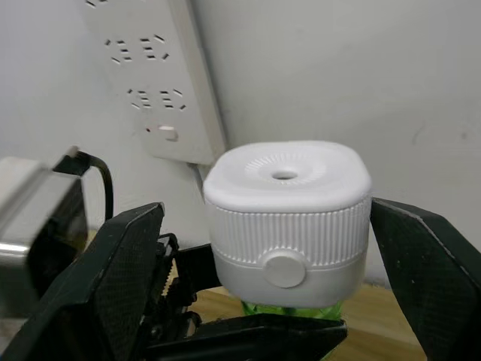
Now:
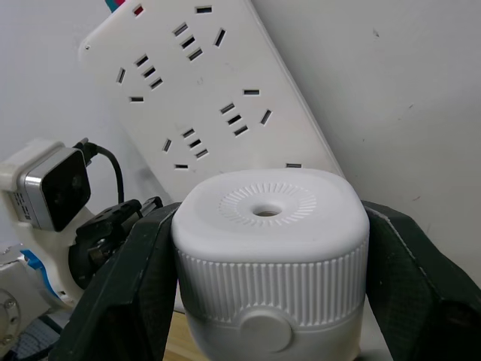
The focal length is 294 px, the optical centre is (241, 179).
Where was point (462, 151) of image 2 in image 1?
[337, 72]
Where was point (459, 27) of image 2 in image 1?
out of view
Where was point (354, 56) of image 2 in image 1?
out of view
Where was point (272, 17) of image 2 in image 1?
out of view
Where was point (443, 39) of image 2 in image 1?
out of view
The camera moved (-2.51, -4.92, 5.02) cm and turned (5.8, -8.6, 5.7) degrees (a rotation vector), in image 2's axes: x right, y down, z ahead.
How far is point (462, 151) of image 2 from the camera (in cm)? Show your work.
Match in image 1: (337, 72)
Lens distortion: small
Corrected for the turn = (337, 72) rotated by (-5.8, 8.6, -5.7) degrees = (374, 88)
Disparity in x = 374 - 462 = -88 px
Pixels from centre = 374 - 241 = 133 px
Depth = (focal length * move right - pixels from centre * move ahead) / disparity = (294 * (-2.51) - 133 * 5.02) / (-88) = (-737.94 - 667.66) / (-88) = -1405.6 / (-88) = 16.0 cm
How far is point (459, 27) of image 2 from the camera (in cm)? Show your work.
Match in image 1: out of view, so can't triangulate
Depth ~ 13.0 cm
